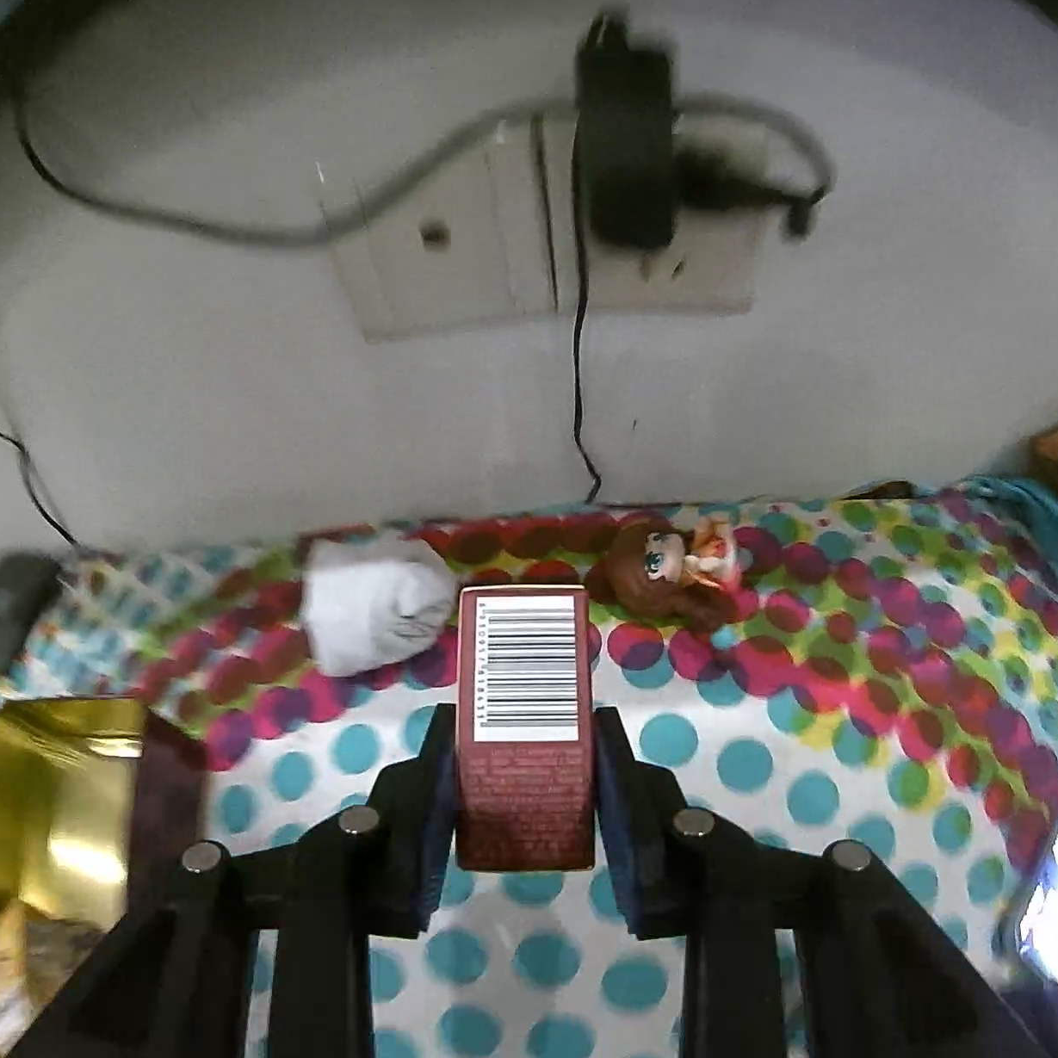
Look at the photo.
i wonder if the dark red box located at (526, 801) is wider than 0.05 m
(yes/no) No.
